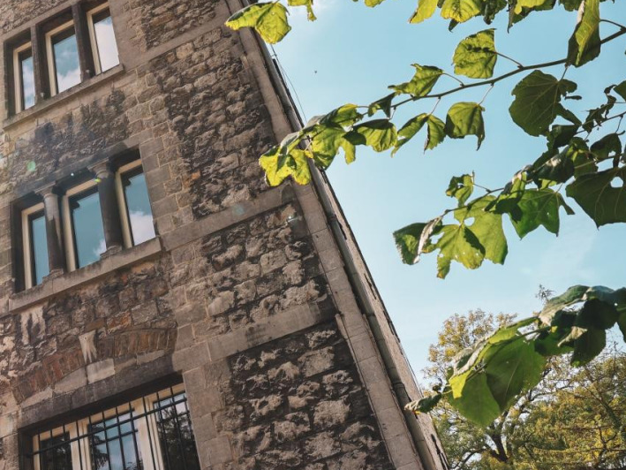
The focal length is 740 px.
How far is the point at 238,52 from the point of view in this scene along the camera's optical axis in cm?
759

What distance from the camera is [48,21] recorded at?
30.0 feet

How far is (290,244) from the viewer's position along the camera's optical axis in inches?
248

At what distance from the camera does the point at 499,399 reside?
2.25 m

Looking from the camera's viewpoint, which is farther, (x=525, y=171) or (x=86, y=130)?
(x=86, y=130)

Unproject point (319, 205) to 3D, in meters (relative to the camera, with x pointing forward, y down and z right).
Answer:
(6.40, -0.26, 0.02)

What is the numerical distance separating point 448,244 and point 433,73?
0.69 m

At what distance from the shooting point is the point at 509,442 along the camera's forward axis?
2855 cm

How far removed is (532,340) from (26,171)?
22.7ft

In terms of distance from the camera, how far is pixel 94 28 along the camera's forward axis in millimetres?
9002

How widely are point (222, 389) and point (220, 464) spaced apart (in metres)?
0.57

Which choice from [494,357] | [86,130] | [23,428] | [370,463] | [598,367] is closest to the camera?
[494,357]

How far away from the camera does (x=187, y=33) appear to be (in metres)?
8.01

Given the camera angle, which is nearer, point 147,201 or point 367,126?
point 367,126

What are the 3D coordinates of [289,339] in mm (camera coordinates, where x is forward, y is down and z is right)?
(5943, 818, -216)

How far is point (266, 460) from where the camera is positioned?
221 inches

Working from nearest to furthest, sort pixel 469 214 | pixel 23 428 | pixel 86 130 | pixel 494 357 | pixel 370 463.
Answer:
1. pixel 494 357
2. pixel 469 214
3. pixel 370 463
4. pixel 23 428
5. pixel 86 130

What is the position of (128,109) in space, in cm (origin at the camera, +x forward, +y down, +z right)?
(780, -138, -202)

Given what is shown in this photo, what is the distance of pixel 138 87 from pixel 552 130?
5889 millimetres

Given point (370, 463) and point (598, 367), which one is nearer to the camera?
point (370, 463)

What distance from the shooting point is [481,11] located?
10.5 feet

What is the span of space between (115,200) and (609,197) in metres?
5.54

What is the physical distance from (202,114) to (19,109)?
9.52 ft
